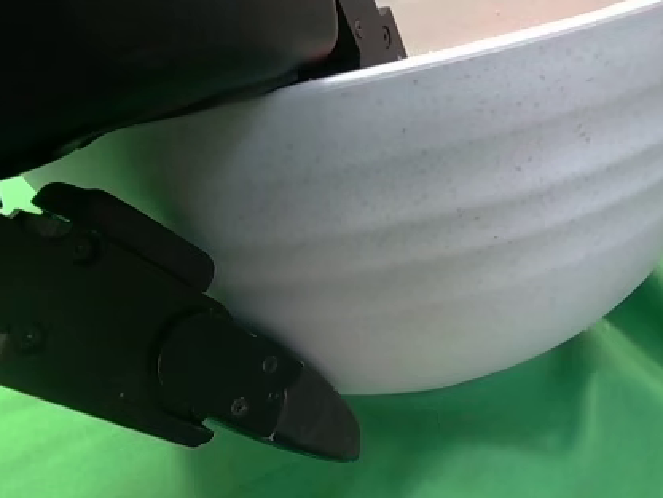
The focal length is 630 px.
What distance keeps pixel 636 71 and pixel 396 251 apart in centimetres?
5.1

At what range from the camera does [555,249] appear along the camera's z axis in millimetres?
116

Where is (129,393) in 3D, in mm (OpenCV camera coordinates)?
(-33, 24, 103)

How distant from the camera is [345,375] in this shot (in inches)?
5.58

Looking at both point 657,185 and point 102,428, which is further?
point 102,428

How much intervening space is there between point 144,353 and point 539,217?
0.237 feet

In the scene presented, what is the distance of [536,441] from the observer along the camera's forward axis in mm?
154

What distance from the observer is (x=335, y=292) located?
0.406 ft

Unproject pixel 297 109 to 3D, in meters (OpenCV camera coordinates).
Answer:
(-0.005, -0.022, 0.098)

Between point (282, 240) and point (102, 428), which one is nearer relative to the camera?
point (282, 240)

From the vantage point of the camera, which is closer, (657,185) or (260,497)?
(657,185)

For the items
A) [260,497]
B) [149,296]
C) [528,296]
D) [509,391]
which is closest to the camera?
[149,296]

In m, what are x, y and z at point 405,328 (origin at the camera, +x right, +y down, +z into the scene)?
(0.015, 0.016, 0.130)

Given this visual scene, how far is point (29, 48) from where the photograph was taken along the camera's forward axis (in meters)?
0.067

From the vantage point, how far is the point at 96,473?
16.8cm

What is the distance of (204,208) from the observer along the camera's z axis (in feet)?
0.378

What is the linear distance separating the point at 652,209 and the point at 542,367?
2.98 inches

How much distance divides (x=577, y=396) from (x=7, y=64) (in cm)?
15.2

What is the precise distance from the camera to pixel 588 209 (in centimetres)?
10.7

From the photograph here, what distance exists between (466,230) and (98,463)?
12.2 centimetres

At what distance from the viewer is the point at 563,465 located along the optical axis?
0.146 m

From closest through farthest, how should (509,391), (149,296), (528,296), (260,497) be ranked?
(149,296), (528,296), (260,497), (509,391)

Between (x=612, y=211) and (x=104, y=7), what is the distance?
0.088m
